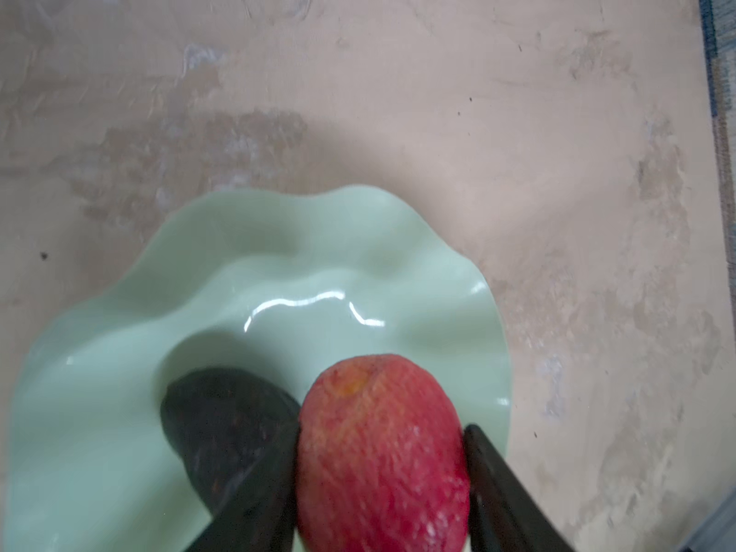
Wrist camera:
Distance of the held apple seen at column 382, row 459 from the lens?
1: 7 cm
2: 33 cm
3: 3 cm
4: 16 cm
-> 1
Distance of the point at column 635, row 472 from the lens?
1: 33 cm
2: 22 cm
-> 1
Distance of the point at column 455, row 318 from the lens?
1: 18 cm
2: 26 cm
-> 1
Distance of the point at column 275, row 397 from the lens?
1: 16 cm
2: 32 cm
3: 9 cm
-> 1
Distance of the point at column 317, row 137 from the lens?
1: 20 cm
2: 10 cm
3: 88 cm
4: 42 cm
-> 1
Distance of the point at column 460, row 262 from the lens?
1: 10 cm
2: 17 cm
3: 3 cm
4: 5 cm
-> 2
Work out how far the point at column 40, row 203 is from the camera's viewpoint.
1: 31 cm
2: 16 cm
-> 2
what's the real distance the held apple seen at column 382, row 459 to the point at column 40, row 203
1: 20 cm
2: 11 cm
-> 1
